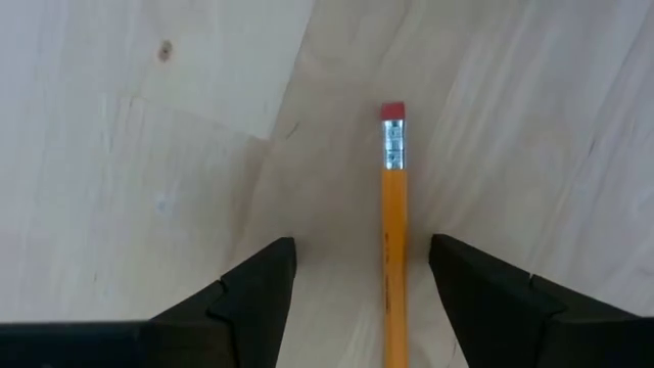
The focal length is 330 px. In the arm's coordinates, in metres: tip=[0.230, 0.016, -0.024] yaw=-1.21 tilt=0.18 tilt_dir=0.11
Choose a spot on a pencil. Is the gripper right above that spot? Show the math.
Pencil: pixel (393, 172)
Where the gripper would land: (360, 244)
Offset right in the image ≈ 0.008 m
Offset up in the image ≈ 0.026 m
Image right, in the arm's axes = (cos(yaw), sin(yaw)) = (cos(-1.21), sin(-1.21)) = (0.353, -0.936)
Image up, in the arm's axes = (-sin(yaw), cos(yaw)) = (0.936, 0.353)
Move = offset right × image right + offset up × image up = 0.008 × (0.353, -0.936) + 0.026 × (0.936, 0.353) = (0.027, 0.002) m
Target = tip + move = (0.230, 0.016) + (0.027, 0.002) = (0.257, 0.018) m
Length of the move = √(0.027² + 0.002²) = 0.027 m
Lined up (within 0.02 m)? 0.027 ≥ 0.02, so no
